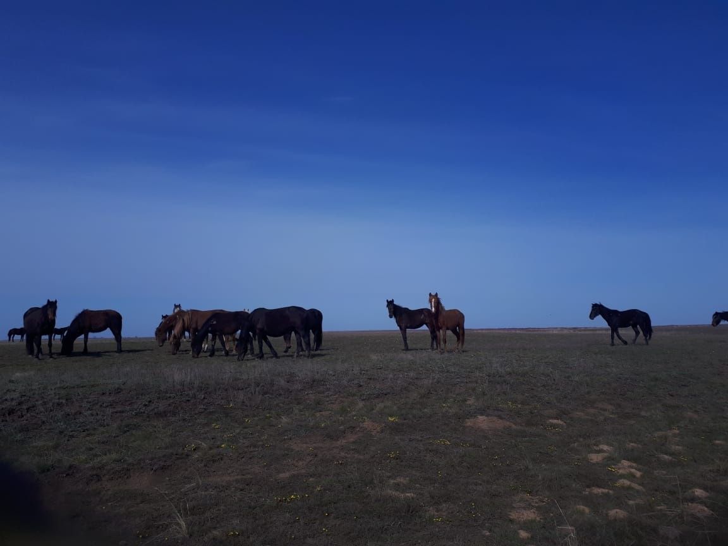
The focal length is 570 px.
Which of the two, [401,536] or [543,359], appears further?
[543,359]

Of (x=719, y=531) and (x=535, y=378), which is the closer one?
(x=719, y=531)

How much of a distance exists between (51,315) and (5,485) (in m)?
16.9

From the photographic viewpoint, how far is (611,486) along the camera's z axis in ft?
32.2

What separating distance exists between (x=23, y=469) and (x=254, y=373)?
713 centimetres

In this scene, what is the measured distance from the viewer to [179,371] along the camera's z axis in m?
16.9

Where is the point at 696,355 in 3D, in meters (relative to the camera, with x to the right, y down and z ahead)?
(14.99, 3.72, 25.69)

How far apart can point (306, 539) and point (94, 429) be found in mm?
5588

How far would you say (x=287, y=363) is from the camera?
769 inches

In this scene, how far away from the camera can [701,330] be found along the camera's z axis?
56.2 m

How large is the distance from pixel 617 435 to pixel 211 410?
8.89 m

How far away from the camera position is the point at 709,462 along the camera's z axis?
11234 mm

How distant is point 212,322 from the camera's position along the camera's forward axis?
78.1 feet

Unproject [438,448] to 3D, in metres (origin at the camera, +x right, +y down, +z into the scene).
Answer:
(1.43, 3.38, 11.00)

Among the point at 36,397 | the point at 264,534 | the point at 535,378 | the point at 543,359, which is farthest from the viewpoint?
the point at 543,359

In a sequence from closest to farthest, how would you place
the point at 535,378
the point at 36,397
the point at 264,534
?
the point at 264,534 < the point at 36,397 < the point at 535,378

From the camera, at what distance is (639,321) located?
33469 mm

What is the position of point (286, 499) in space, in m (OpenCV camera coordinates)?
(-1.17, 3.43, 8.64)

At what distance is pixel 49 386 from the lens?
13477 mm

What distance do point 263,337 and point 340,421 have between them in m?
10.6

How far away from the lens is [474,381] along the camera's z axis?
16203mm

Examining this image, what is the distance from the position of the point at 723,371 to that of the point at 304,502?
60.9 ft

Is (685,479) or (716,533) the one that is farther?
(685,479)
